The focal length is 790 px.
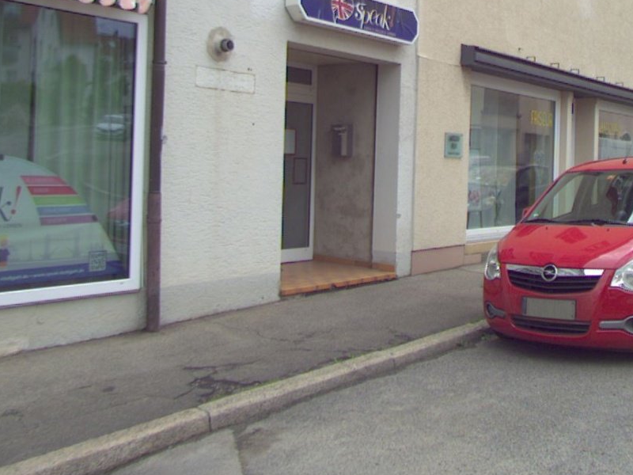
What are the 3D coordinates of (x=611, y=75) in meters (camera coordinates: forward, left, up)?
(13.70, -5.34, 2.80)

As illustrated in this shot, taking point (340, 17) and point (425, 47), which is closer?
point (340, 17)

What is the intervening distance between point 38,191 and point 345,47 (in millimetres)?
3705

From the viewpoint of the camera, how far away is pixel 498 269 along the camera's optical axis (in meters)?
6.64

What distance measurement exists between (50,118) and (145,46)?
3.10 feet

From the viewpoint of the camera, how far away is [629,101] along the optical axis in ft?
48.2

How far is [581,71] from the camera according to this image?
12229 millimetres

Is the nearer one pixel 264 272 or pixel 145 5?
pixel 145 5

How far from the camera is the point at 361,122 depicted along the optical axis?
9.50 m

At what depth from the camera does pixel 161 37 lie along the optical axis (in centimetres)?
635

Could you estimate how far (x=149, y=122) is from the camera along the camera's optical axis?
21.2ft

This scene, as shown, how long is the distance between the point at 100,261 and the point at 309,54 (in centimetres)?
434

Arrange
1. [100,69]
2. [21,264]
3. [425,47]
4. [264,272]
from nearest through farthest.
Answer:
[21,264] < [100,69] < [264,272] < [425,47]

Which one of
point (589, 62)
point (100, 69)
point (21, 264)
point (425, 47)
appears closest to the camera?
point (21, 264)

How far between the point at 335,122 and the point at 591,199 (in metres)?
3.44

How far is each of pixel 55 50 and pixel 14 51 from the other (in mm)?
321

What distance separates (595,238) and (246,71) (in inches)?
135

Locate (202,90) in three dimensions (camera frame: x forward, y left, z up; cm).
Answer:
(690, 100, 124)

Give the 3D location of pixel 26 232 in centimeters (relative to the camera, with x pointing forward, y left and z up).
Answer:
(587, 209, 5)

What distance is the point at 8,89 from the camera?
5799 mm

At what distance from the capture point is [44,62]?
6001mm

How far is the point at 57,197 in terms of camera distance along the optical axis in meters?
6.01

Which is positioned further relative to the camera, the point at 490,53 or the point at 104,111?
the point at 490,53
